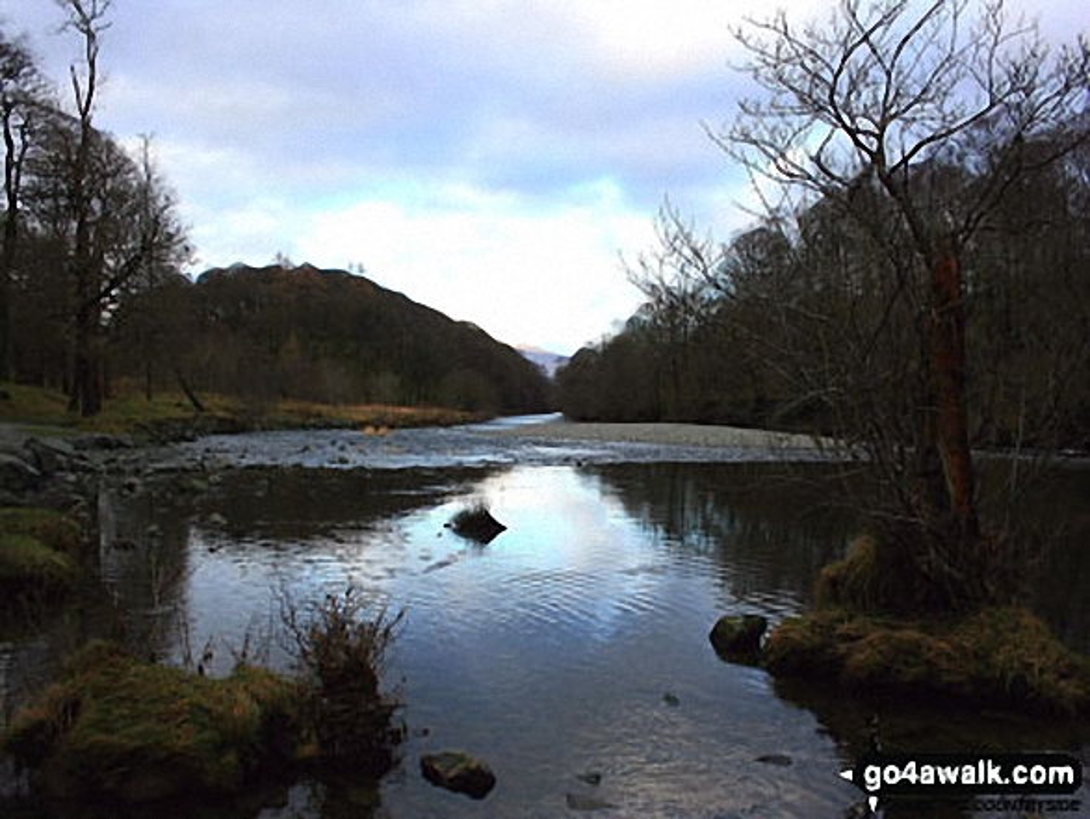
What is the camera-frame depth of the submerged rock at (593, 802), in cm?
521.9
